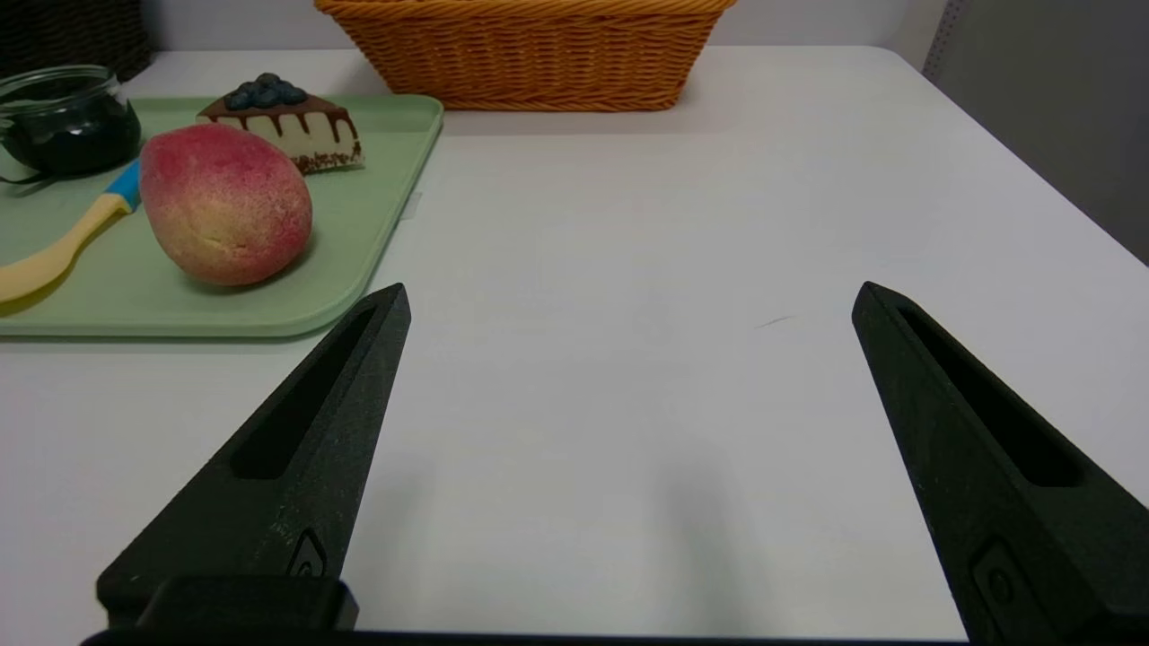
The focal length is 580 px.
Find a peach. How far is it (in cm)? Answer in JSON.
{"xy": [225, 196], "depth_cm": 25.8}
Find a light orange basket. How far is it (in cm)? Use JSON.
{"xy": [496, 55], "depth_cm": 41.9}
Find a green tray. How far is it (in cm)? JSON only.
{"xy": [126, 294], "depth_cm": 29.2}
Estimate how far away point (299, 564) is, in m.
0.072
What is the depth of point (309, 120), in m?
0.359
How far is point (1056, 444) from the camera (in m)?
0.078
